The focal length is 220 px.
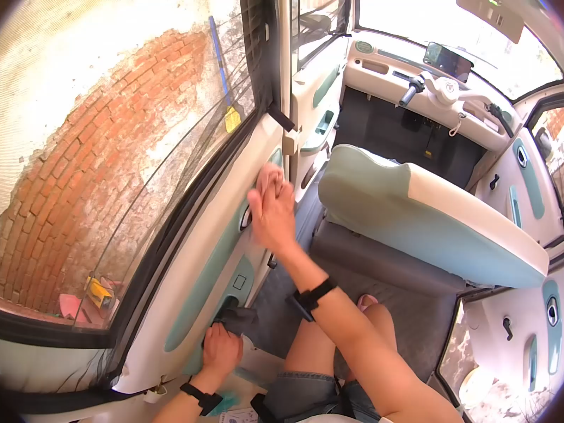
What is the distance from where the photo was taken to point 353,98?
1.095 metres

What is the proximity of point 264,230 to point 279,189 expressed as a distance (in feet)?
0.294

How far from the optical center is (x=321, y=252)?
34.05 inches

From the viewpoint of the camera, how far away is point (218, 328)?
0.415 m

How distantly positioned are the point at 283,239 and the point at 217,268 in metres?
0.139

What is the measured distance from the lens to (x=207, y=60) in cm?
116.9

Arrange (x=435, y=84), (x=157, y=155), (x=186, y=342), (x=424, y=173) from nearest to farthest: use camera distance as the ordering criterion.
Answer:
(x=424, y=173)
(x=186, y=342)
(x=435, y=84)
(x=157, y=155)

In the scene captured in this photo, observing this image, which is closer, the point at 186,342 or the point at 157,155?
the point at 186,342

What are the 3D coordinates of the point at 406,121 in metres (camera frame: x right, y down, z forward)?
(0.839, -0.603, 1.205)

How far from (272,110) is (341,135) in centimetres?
87.2

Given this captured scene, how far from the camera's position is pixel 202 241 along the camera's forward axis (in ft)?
1.010

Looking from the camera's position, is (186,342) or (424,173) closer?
(424,173)

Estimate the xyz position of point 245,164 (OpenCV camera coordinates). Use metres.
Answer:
(-0.062, -0.081, 0.364)

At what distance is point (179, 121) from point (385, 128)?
136.7 cm

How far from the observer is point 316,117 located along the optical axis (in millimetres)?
671

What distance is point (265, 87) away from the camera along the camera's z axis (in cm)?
34.1

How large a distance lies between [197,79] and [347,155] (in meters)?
1.334

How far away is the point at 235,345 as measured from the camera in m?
0.396

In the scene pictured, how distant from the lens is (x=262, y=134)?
15.37 inches

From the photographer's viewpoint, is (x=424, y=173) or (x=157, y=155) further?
(x=157, y=155)

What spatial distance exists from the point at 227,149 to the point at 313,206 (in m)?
0.820

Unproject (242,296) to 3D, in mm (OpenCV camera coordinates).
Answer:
(-91, 194, 466)

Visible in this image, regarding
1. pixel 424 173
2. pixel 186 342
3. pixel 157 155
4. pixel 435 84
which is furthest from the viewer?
pixel 157 155
